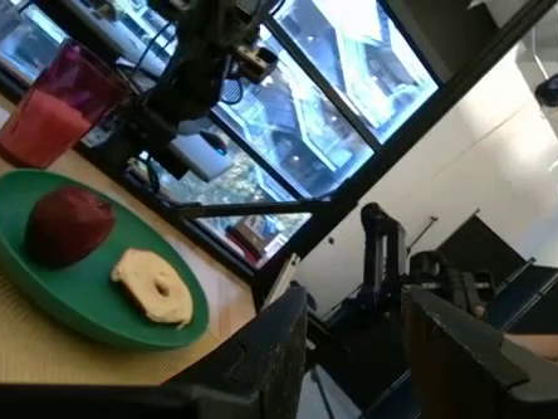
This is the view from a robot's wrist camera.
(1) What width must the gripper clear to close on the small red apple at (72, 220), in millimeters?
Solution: 78
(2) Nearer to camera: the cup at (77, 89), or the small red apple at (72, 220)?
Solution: small red apple
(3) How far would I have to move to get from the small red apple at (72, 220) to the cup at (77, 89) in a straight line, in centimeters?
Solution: 20.8
